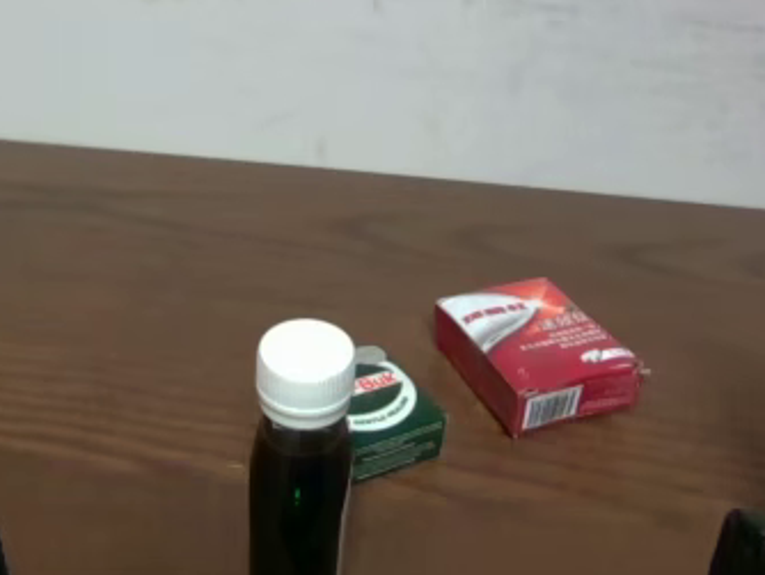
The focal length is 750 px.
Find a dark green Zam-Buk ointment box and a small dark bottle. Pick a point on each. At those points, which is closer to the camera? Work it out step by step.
Dark green Zam-Buk ointment box: at (395, 415), depth ≈ 32.4 cm
Small dark bottle: at (303, 358), depth ≈ 21.4 cm
Comparison: 21.4 < 32.4
Answer: small dark bottle
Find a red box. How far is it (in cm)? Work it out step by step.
Pixel: (548, 367)
Edges: (458, 373), (607, 333)
Size in pixels = √((607 − 458)² + (373 − 333)²) = 154 px
Real size ≈ 7.6 cm
Depth = focal length × real size ÷ size in pixels = 750 × 7.6 ÷ 154 = 37.0 cm
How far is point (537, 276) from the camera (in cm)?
49.0
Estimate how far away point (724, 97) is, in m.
0.555
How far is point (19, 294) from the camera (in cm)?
43.4
